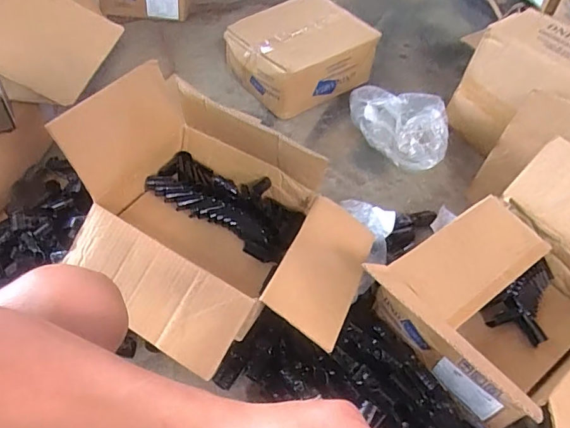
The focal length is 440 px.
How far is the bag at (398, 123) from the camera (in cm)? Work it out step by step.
Edges: (352, 120), (448, 120)
Real size ~ 22.6 cm
Size in pixels = 448 - 352 = 96 px
Depth = focal length * real size / size in pixels = 440 * 22.6 / 96 = 103.6 cm
